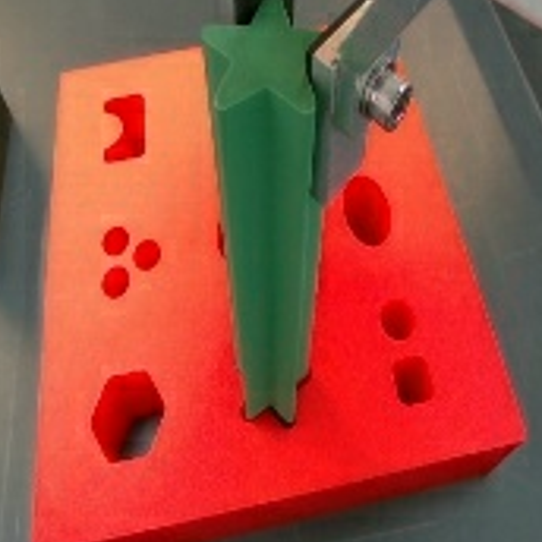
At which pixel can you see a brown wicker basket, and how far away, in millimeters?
I don't see the brown wicker basket anywhere in the frame.
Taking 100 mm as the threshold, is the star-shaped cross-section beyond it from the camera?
Yep.
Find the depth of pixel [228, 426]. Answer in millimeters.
238 mm.
